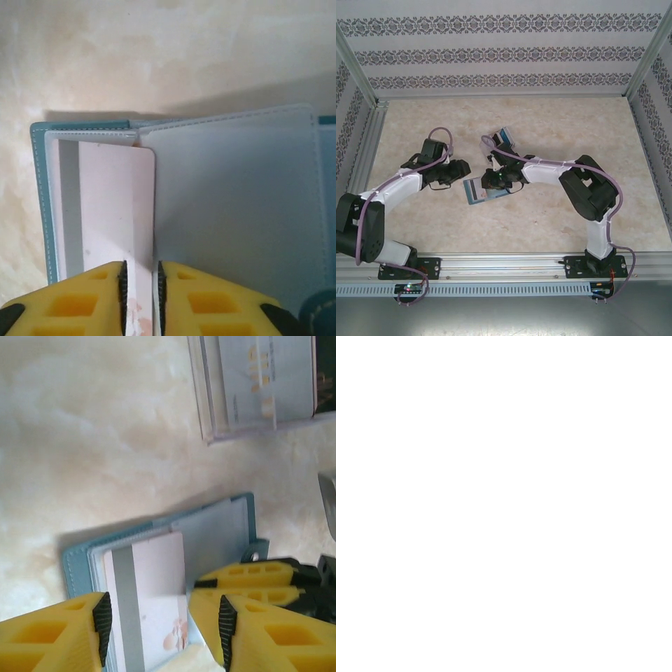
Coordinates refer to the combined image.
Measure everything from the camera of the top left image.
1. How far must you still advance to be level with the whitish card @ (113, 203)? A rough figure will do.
2 centimeters.
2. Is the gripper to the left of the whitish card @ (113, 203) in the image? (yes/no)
No.
